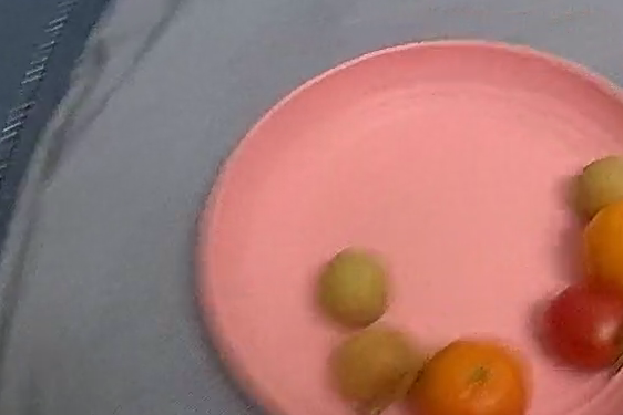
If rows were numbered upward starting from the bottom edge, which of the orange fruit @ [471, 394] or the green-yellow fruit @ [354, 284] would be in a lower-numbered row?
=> The orange fruit
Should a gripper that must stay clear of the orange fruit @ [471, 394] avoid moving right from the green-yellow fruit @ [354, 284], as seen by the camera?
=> Yes
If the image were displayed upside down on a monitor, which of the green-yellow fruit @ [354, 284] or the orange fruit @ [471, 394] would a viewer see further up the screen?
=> The orange fruit
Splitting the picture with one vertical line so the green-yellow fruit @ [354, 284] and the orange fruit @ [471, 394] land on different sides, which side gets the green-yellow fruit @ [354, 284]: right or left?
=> Left
